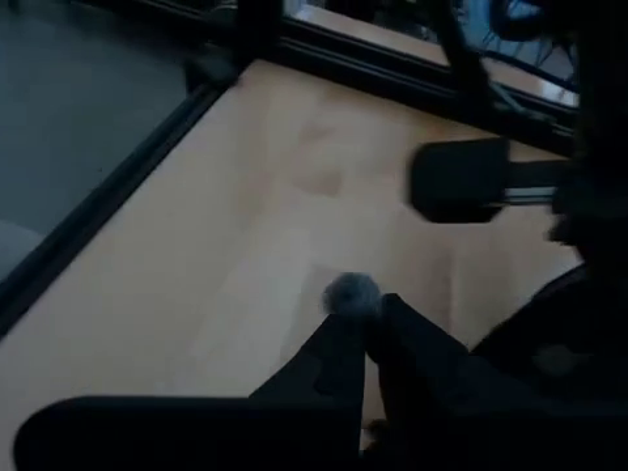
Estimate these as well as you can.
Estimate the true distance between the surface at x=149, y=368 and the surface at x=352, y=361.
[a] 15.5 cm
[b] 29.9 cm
[a]
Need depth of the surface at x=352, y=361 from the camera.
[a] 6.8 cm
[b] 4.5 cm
[a]
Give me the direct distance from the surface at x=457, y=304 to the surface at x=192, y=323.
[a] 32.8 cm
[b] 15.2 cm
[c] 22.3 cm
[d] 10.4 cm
[b]
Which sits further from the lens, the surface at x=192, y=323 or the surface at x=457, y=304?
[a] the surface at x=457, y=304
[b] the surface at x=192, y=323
[a]
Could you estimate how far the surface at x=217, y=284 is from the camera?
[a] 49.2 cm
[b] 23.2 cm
[b]
